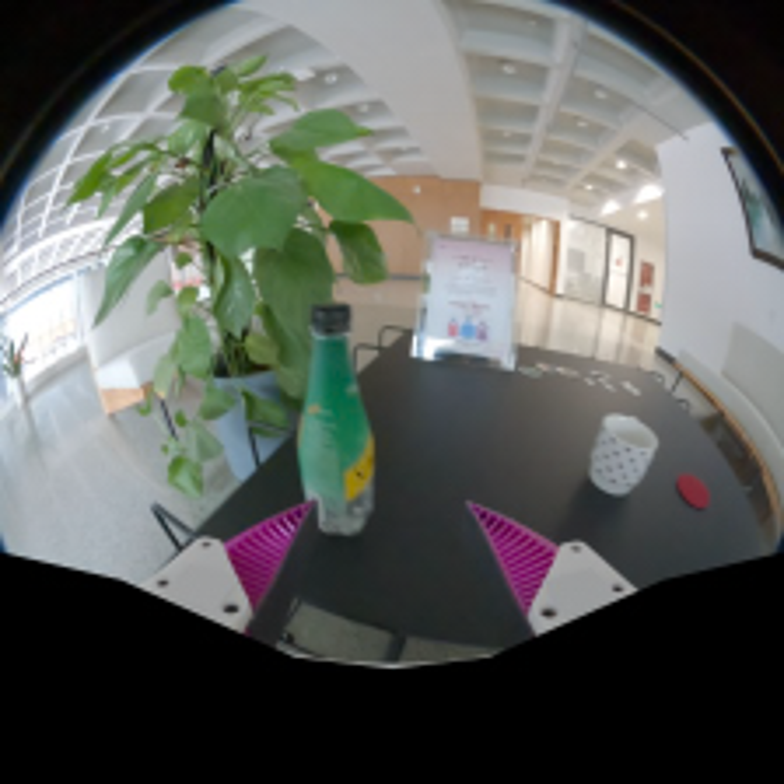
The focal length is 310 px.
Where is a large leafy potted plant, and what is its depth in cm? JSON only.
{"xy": [232, 246], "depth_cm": 35.5}
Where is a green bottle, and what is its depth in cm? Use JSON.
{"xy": [337, 428], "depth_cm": 22.3}
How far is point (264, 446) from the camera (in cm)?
67.5
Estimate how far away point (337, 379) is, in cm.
21.8
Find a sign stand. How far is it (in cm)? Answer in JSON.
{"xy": [467, 302], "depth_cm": 71.6}
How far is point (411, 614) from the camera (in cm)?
19.5
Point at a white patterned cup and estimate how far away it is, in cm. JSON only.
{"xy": [621, 453], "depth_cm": 28.7}
